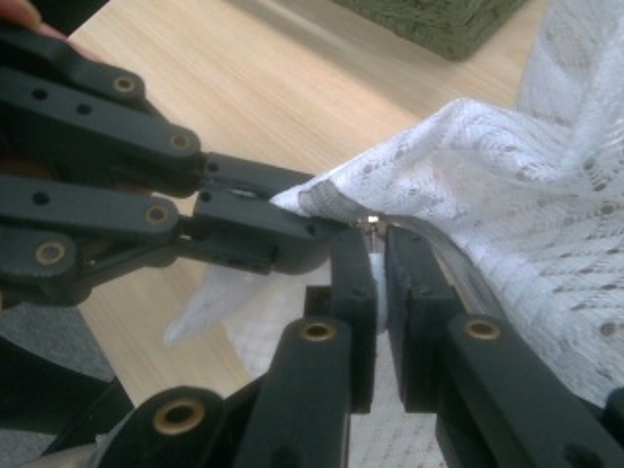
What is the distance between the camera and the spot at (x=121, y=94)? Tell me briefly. Looking through the camera, the spot at (x=121, y=94) is about 11.0 centimeters away.
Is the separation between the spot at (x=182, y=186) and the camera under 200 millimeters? yep
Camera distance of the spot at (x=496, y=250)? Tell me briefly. In this image, the depth of the spot at (x=496, y=250) is roughly 10.5 centimeters.
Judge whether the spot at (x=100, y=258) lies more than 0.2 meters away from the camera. nope
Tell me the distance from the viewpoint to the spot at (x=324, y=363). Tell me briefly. The camera is separated from the spot at (x=324, y=363) by 6.1 centimeters.
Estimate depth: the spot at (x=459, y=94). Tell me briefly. The distance between the lens and the spot at (x=459, y=94) is 19.9 centimeters.
